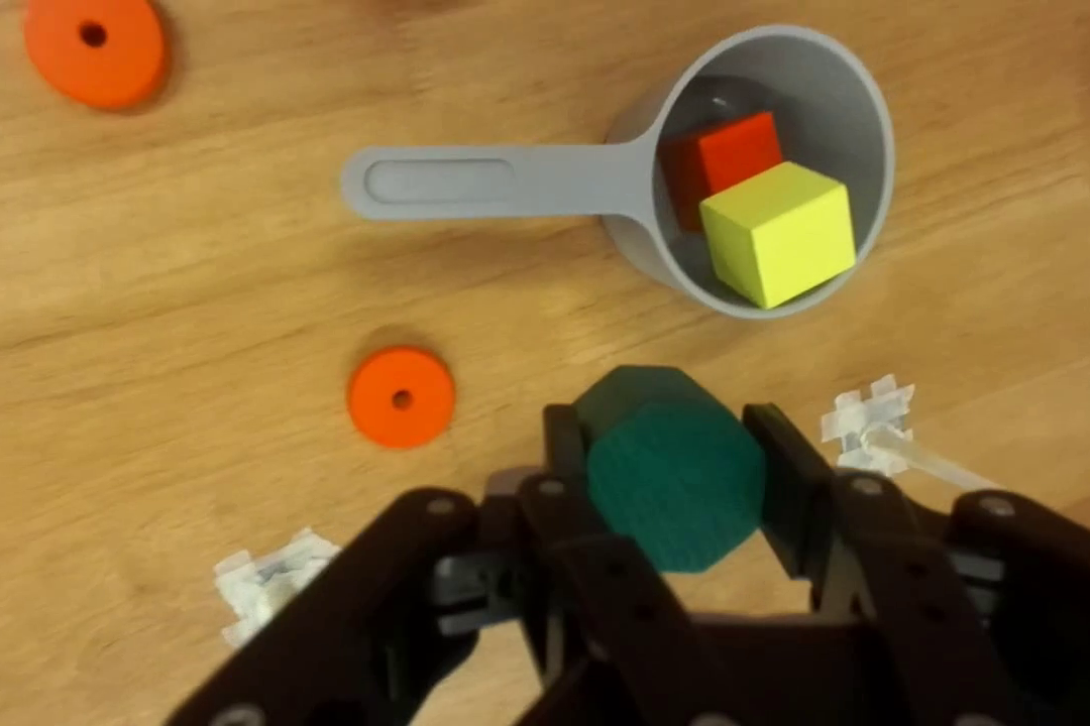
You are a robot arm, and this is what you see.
If a robot wrongly reported which side of the orange disc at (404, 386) the grey cup is on, what did it report, left or right?
A) right
B) left
B
Tap the grey cup on its side nearest the orange disc. Does it scoot right or left as the camera sees it?
A) left
B) right
B
